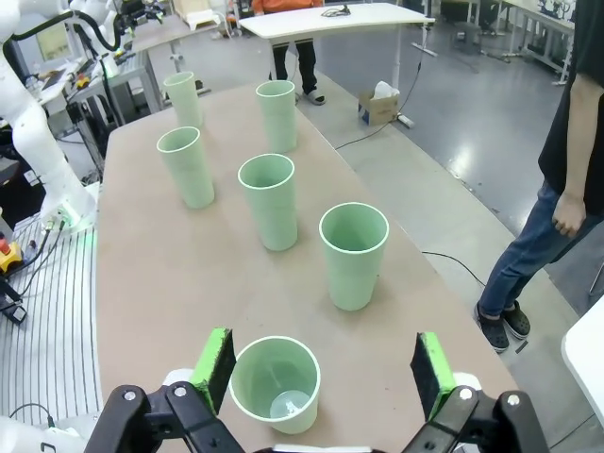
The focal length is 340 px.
Depth of the cup at 276,385 from the viewer? Answer 'absent' if you can't see it. Answer: The cup at 276,385 sits about 42.6 cm away.
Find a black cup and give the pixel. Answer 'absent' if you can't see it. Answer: absent
